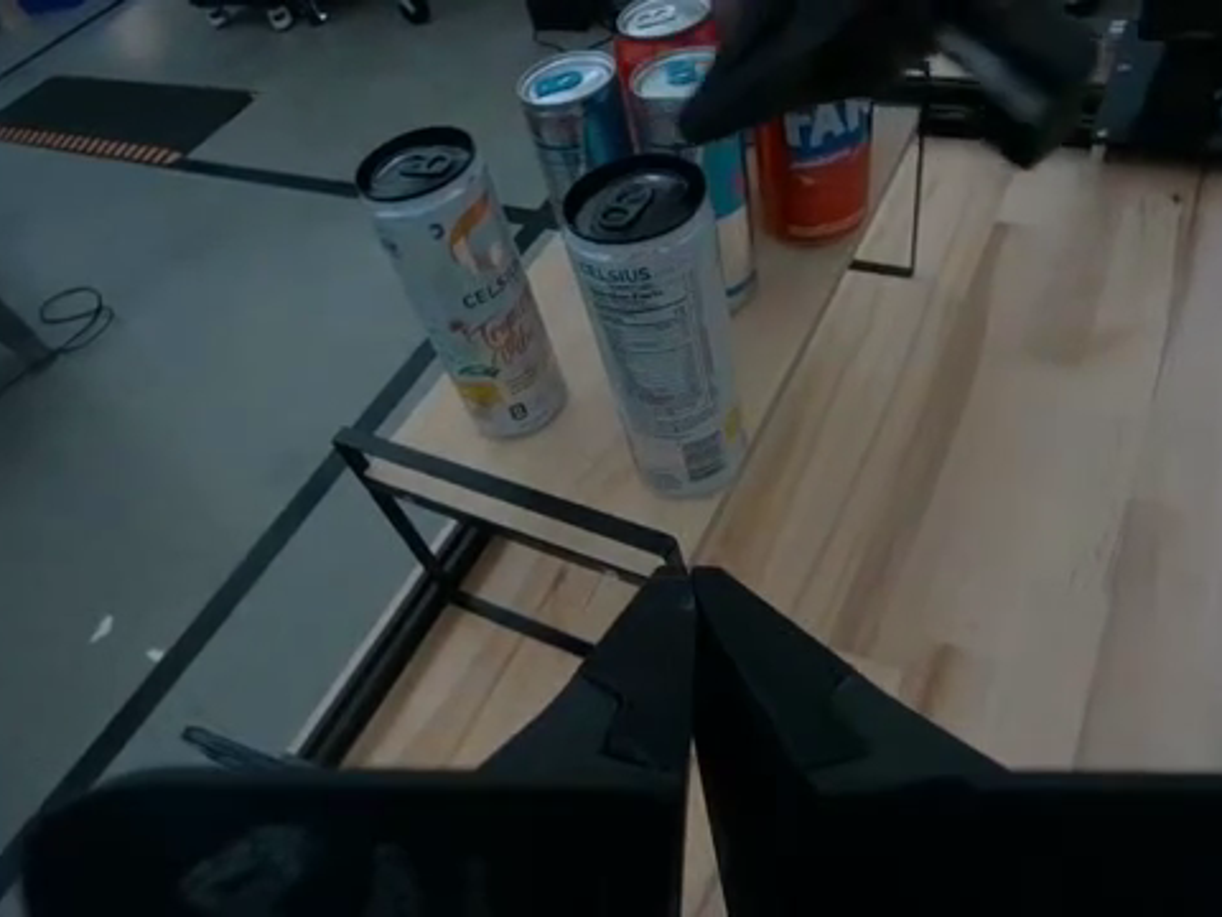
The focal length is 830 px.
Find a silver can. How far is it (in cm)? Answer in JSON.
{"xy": [423, 177], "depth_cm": 34.8}
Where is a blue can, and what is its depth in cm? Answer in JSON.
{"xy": [571, 85], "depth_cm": 41.5}
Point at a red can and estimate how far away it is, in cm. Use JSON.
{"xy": [813, 143], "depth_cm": 44.3}
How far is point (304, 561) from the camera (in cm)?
170.1
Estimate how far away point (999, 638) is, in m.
0.478
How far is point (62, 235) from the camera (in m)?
2.813
